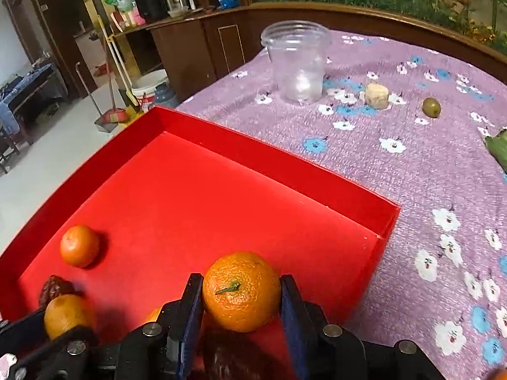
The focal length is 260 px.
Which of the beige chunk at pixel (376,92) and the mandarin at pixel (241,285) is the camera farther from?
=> the beige chunk
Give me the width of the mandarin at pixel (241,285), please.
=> 0.034 m
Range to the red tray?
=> 0.203 m
